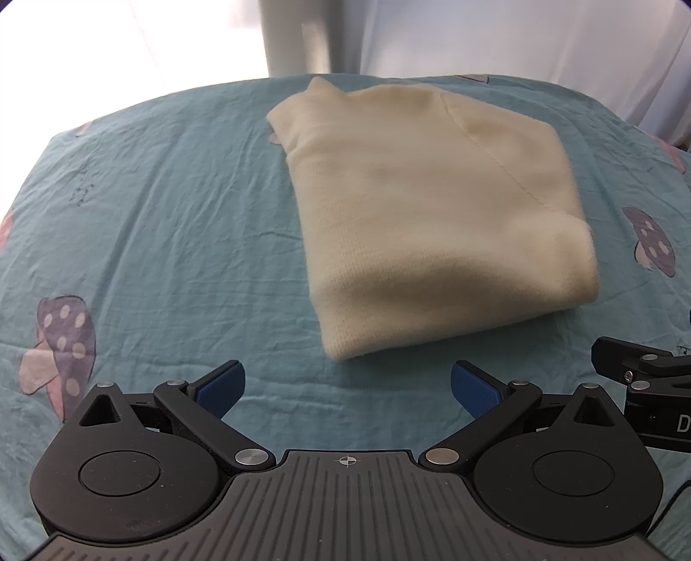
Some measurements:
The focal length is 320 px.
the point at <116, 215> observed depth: 274 mm
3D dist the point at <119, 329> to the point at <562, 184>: 361 mm
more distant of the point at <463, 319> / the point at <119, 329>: the point at <119, 329>
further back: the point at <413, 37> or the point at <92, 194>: the point at <413, 37>
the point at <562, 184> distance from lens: 190 mm
